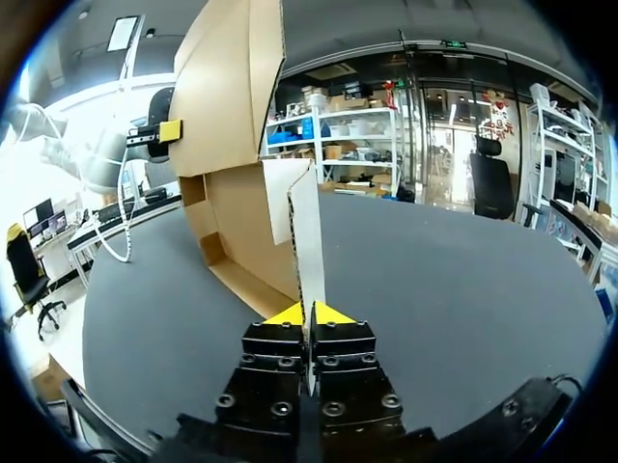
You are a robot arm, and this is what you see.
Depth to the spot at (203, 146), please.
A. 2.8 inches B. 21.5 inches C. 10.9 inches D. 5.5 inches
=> D
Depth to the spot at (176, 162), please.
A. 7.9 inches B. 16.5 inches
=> A
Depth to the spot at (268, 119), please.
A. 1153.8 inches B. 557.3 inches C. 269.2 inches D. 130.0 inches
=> D
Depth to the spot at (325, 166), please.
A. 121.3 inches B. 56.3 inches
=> A
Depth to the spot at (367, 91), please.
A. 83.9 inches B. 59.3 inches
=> A
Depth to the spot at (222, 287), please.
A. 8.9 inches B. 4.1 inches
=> A
